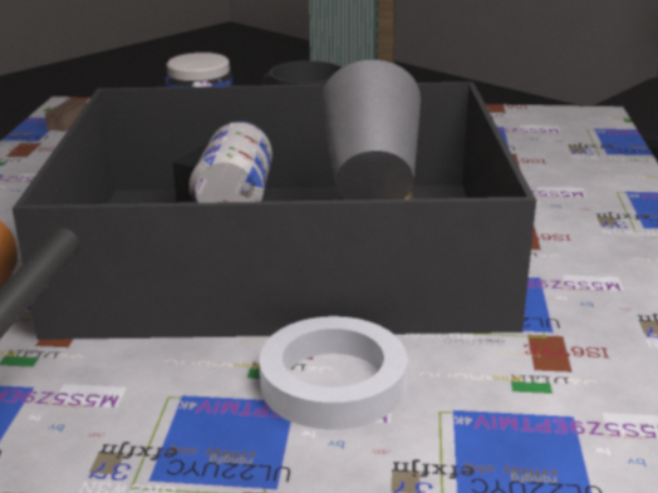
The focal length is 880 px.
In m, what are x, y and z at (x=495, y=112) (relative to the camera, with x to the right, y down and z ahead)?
(0.228, -0.184, 1.213)

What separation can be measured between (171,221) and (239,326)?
0.353ft

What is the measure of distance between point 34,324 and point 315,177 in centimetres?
37.4

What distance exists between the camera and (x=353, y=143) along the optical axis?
714 mm

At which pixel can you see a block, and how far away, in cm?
(64, 114), 115.9 cm

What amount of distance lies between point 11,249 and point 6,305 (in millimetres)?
224

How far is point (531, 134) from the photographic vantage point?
113.4 cm

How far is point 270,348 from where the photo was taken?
671mm

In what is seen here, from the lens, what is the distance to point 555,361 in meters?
0.69

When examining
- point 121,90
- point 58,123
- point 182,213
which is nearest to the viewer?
point 182,213

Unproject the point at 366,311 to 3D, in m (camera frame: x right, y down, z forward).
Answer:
(0.030, 0.053, 0.718)

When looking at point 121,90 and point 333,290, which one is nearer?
point 333,290

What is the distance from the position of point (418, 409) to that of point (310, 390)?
0.08m

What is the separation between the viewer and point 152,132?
95.4 cm

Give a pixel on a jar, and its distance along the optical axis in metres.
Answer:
(232, 166), 0.720 metres

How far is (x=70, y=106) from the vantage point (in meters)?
1.19

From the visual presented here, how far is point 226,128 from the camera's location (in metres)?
0.82

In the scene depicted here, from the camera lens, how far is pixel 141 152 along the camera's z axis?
0.96 meters

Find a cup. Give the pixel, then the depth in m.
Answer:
(372, 129), 0.717 m
